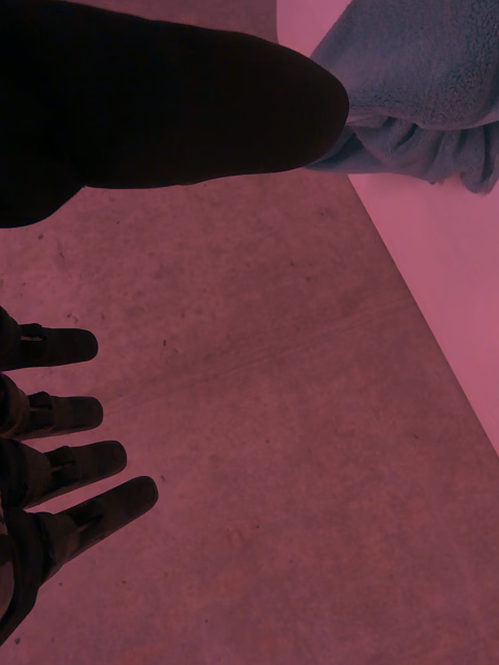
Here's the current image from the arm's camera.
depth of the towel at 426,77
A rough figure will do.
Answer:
roughly 33 centimetres
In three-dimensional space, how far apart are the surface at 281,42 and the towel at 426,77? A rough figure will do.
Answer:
roughly 68 centimetres
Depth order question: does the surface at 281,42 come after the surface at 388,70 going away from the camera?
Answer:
yep
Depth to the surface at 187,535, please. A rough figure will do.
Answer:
roughly 60 centimetres
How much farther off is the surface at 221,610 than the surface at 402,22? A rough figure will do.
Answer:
roughly 23 centimetres
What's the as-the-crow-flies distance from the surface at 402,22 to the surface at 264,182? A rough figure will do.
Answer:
roughly 47 centimetres
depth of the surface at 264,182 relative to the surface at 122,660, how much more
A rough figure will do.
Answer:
roughly 24 centimetres
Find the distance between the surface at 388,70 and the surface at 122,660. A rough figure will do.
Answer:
roughly 76 centimetres
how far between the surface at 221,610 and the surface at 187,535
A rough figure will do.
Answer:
roughly 11 centimetres
